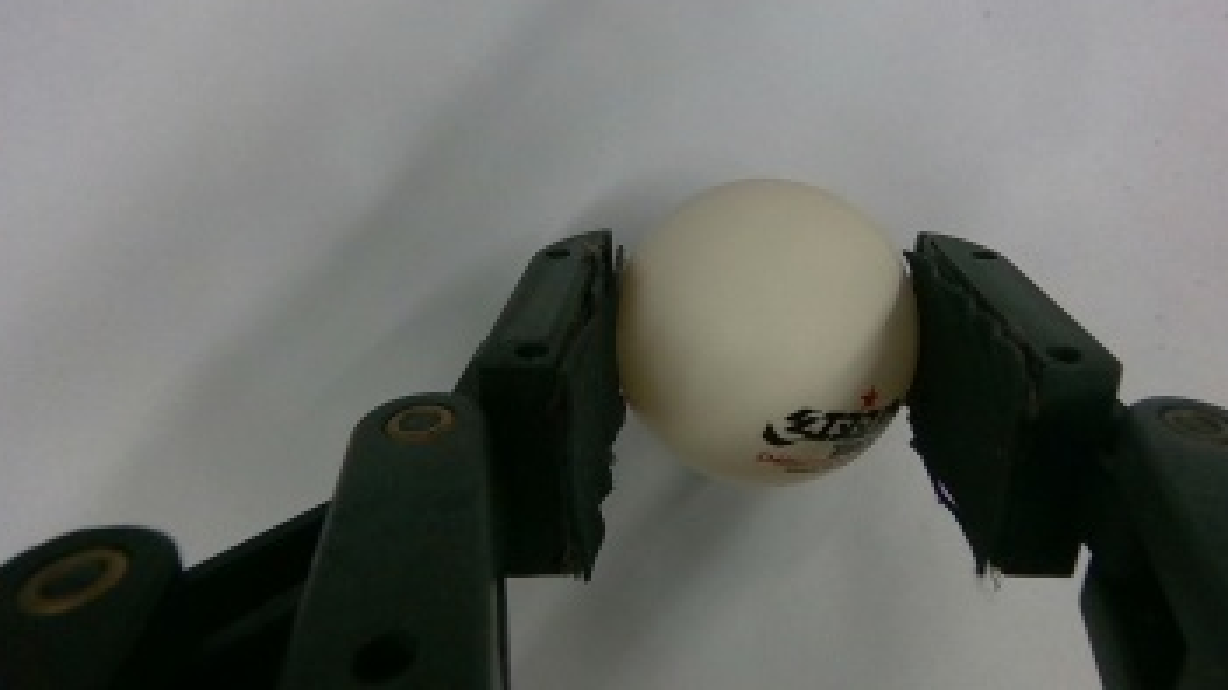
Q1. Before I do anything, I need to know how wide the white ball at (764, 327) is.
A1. ~3.2 cm

